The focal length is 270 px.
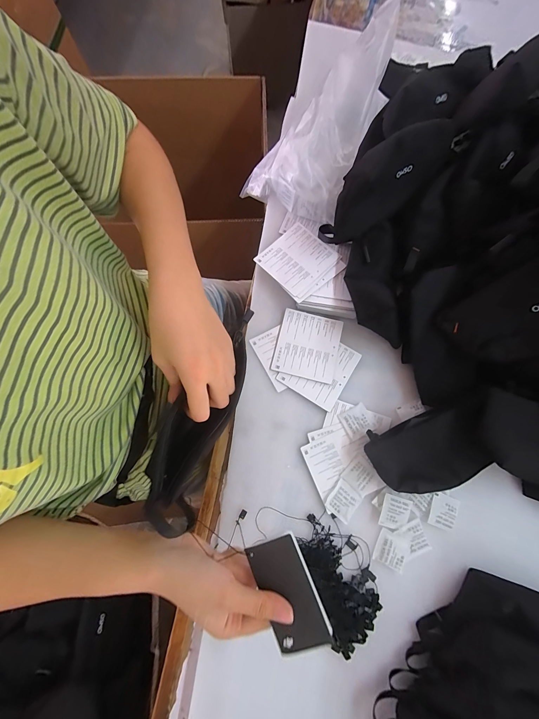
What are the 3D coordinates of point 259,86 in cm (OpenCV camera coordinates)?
(-2.9, -77.8, 77.7)

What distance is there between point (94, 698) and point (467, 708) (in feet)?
1.682

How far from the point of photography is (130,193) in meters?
0.283

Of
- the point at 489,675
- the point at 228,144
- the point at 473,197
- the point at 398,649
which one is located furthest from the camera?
the point at 228,144

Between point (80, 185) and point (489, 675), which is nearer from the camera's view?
point (80, 185)

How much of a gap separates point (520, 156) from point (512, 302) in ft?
0.687

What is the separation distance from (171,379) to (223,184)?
1.093 metres

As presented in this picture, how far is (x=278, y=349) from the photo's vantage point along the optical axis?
1.323ft

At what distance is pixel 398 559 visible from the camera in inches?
13.36

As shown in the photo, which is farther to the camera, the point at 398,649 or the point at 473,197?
the point at 473,197

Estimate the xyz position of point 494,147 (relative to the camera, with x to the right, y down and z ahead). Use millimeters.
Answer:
(297, -281, 359)

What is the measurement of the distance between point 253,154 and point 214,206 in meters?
0.297

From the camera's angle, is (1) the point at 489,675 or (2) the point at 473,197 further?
(2) the point at 473,197

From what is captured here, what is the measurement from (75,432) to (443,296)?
0.437m

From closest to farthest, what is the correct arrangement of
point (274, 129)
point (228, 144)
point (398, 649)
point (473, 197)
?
point (398, 649) → point (473, 197) → point (228, 144) → point (274, 129)

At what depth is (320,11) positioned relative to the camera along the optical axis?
599 millimetres

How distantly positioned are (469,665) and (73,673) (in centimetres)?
57.6

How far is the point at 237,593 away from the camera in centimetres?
23.5

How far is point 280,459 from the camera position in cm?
37.1

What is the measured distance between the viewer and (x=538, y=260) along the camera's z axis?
0.998ft

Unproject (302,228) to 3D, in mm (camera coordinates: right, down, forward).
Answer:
(53, -207, 432)

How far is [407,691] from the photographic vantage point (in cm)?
29.7

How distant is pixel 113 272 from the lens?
30.8 centimetres
